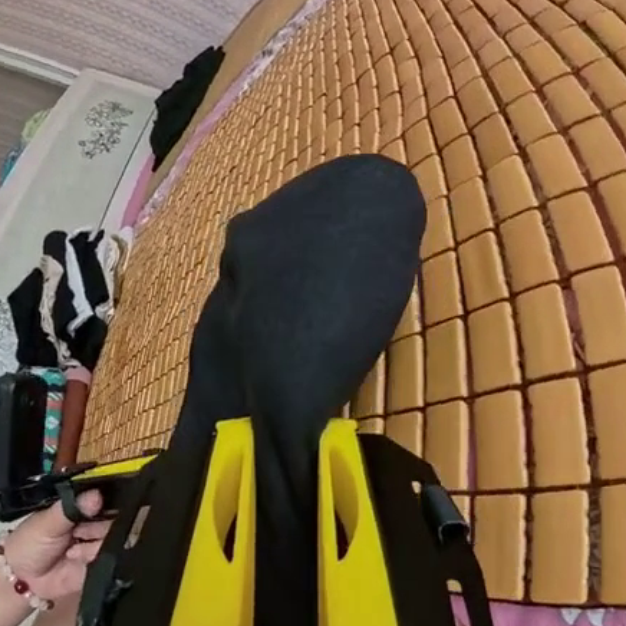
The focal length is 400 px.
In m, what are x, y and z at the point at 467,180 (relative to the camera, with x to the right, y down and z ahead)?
(0.082, -0.074, 0.210)

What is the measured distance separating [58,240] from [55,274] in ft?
0.37

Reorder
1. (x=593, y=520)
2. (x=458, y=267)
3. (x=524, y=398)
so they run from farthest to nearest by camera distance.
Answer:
(x=458, y=267)
(x=524, y=398)
(x=593, y=520)

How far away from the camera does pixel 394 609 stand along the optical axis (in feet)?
0.18

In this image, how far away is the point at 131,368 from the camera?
610 millimetres

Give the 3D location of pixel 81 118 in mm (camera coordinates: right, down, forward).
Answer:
(-940, -882, 1487)

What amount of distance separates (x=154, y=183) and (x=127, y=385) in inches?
37.18

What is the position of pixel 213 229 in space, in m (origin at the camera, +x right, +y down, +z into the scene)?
(-0.133, -0.118, 0.545)

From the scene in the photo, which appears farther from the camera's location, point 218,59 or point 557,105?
point 218,59

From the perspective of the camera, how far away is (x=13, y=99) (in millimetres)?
1478

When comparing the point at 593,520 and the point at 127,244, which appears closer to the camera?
the point at 593,520

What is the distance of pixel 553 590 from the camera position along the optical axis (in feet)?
0.32

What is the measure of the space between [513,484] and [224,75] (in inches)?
51.57

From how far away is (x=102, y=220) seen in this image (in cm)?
139.4

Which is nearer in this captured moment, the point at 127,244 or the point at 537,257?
the point at 537,257

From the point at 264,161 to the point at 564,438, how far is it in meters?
0.45

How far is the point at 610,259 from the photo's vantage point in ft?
0.44

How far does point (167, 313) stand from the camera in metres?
0.56

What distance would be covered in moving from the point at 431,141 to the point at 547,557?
9.23 inches

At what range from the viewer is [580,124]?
16.3 centimetres

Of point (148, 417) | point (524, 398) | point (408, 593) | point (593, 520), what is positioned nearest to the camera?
point (408, 593)

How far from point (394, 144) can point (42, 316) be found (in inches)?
40.22

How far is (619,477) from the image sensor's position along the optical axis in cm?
10.1
